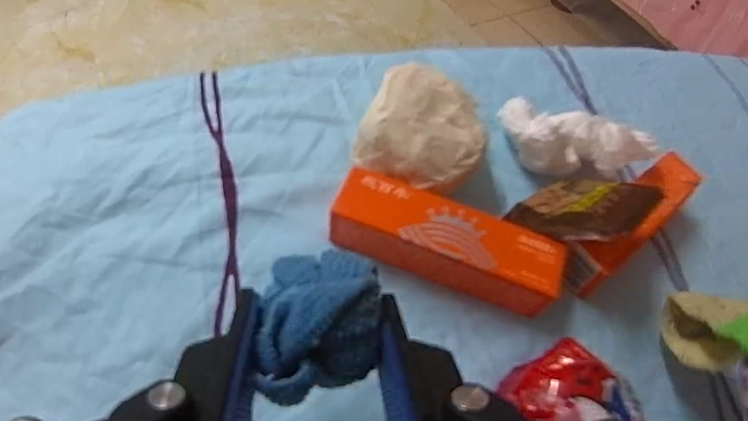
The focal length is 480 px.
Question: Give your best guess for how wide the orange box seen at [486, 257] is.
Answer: About 3.1cm, judging by the image.

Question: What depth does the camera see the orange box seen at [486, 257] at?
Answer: Looks like 16.2cm.

